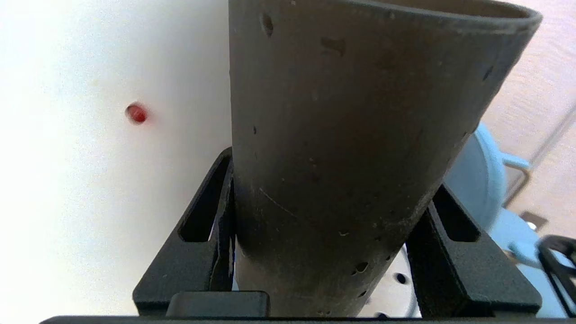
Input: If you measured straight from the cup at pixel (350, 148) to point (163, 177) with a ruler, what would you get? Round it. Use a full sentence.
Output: Taking depth into account, the cup at pixel (350, 148) and point (163, 177) are 9 centimeters apart.
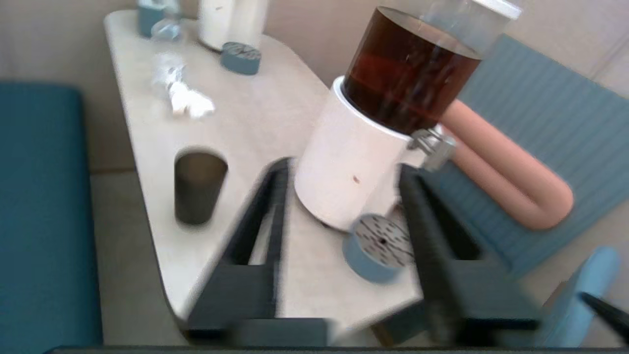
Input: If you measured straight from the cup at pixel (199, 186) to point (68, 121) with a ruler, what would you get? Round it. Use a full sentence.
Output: Taking depth into account, the cup at pixel (199, 186) and point (68, 121) are 83 centimeters apart.
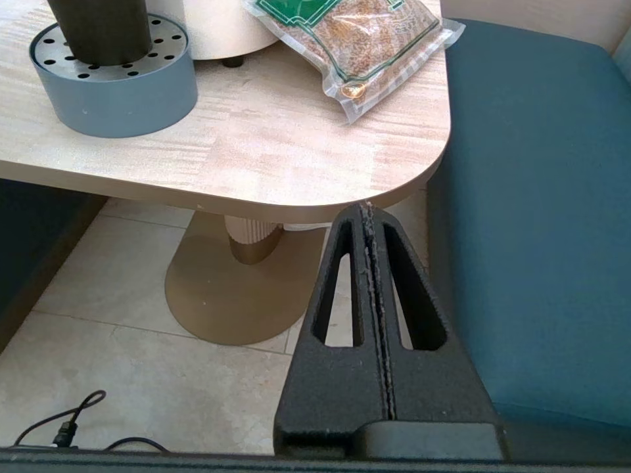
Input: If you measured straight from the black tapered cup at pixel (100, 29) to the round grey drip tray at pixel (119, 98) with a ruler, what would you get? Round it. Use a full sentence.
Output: Taking depth into account, the black tapered cup at pixel (100, 29) and the round grey drip tray at pixel (119, 98) are 5 centimeters apart.
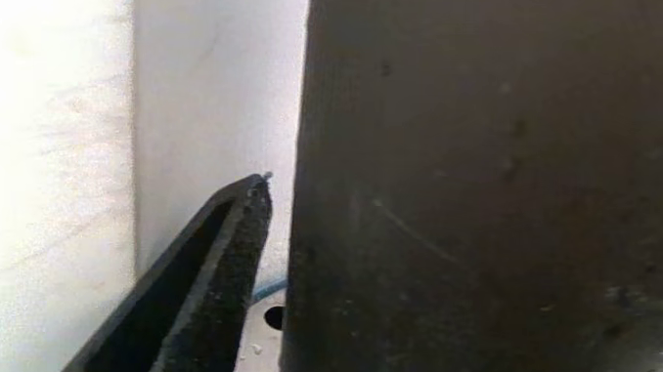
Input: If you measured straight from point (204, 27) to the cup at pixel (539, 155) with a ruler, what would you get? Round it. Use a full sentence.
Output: Taking depth into account, point (204, 27) and the cup at pixel (539, 155) are 7 centimeters apart.
